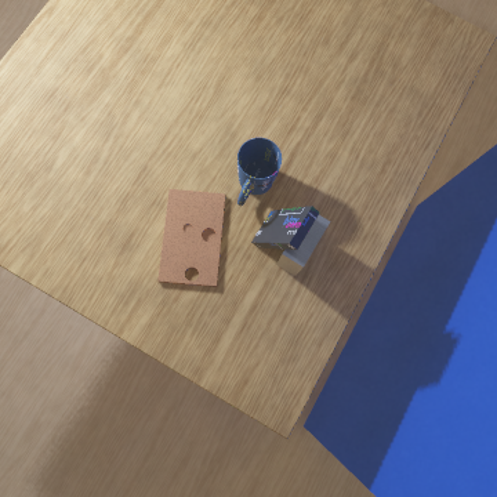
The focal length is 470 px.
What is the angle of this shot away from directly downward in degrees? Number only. 13
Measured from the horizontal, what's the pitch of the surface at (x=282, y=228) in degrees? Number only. 65
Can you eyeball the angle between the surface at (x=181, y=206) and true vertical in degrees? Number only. 90
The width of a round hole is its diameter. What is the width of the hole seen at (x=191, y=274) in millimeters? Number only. 25
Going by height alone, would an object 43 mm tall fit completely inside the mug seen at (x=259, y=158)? yes
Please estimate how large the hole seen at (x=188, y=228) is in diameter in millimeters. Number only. 18
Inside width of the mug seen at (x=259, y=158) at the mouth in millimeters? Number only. 73
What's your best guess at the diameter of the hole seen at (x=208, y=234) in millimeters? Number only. 26
